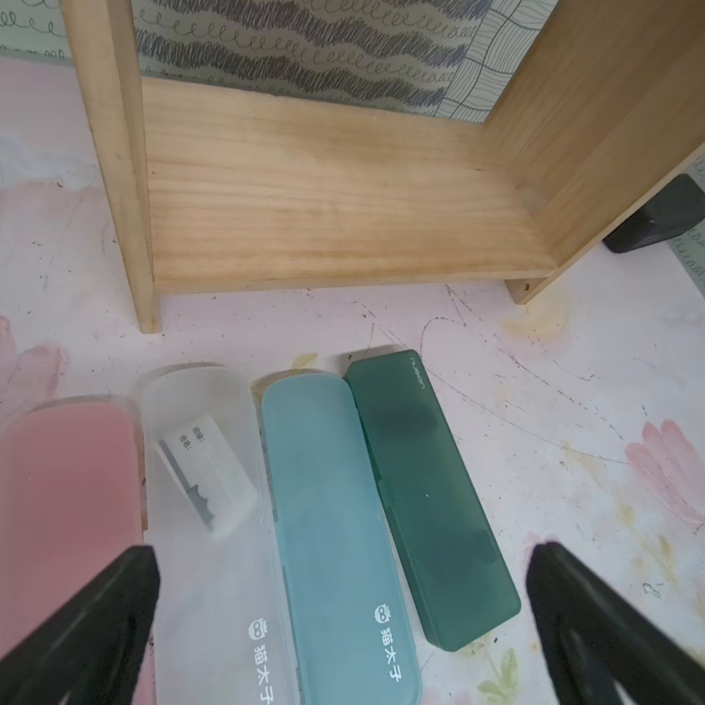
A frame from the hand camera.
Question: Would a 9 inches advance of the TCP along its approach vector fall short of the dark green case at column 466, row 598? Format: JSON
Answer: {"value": false}

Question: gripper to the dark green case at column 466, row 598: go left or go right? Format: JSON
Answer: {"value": "right"}

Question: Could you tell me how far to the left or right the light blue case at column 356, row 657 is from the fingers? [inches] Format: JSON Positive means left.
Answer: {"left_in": -0.3}

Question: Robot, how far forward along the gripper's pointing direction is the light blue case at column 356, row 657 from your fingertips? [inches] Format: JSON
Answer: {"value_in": 2.8}

